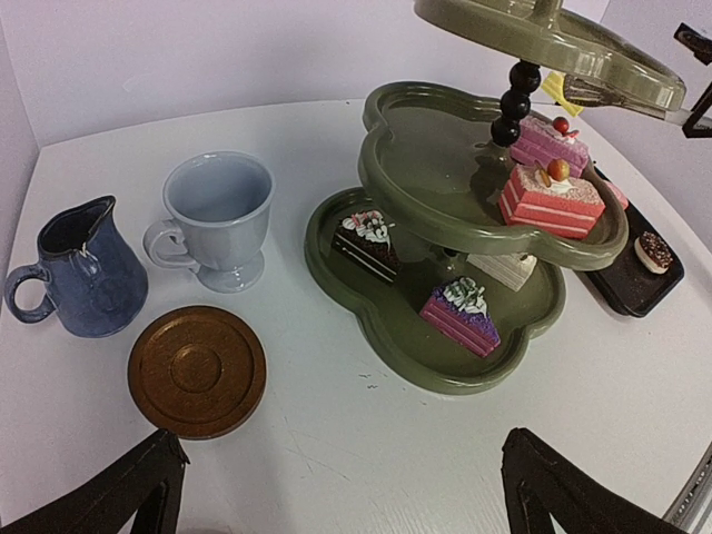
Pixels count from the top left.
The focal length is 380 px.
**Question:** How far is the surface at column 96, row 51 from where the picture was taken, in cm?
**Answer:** Roughly 37.6cm from the viewpoint.

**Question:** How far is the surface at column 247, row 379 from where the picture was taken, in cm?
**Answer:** Roughly 26.8cm from the viewpoint.

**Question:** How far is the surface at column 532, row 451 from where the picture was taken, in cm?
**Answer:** Roughly 7.8cm from the viewpoint.

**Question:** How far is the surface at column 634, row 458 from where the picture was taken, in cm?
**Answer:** Roughly 26.3cm from the viewpoint.

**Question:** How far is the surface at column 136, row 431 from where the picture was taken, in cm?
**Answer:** Roughly 23.1cm from the viewpoint.

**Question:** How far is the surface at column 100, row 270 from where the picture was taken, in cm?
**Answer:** Roughly 24.9cm from the viewpoint.

